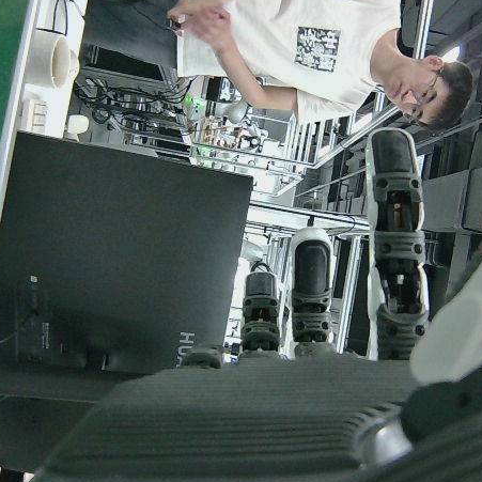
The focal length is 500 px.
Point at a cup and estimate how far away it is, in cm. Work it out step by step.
Position in the image: (49, 57)
Endpoints: (44, 85), (55, 33)
Span in pixels = √((55 - 44)² + (85 - 33)²) = 53 px
Actual span ≈ 8.4 cm
Depth = focal length × actual span / span in pixels = 500 × 8.4 / 53 = 79.2 cm
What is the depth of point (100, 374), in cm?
59.7
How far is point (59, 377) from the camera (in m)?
0.579
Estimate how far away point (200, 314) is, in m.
0.631
